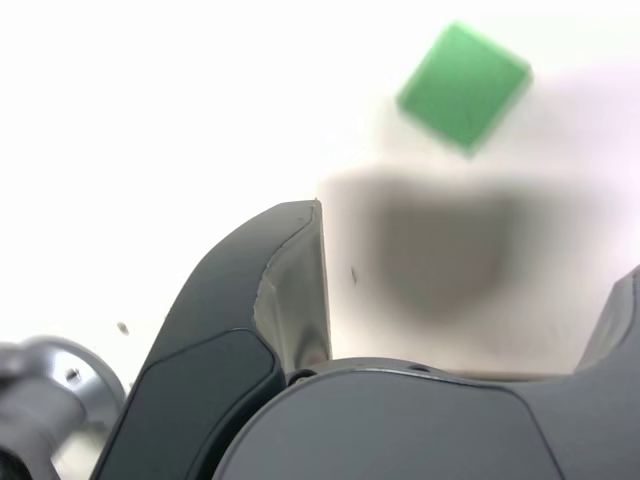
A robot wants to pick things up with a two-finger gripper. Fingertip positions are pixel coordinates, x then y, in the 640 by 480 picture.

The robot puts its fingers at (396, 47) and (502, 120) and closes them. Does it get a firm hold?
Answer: Yes

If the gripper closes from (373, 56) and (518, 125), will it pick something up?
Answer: Yes

